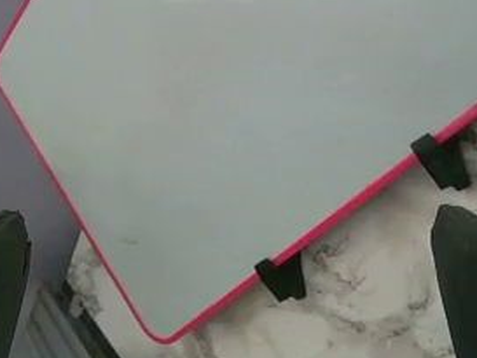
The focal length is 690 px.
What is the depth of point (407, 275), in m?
0.411
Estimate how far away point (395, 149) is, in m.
0.396
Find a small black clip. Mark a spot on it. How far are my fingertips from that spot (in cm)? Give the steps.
Where the fingertips would meet: at (229, 220), depth ≈ 14.9 cm
Small black clip: at (441, 159), depth ≈ 37.4 cm
Forward = object depth - fingertip depth = 37.4 - 14.9 = 22.5 cm
Right of the fingertips ≈ 10.6 cm
Down from the fingertips ≈ -0.3 cm
Straight-line distance = √(forward² + right² + down²) = √(22.5² + 10.6² + (-0.3)²) = 24.9 cm
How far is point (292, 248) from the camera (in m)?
0.457
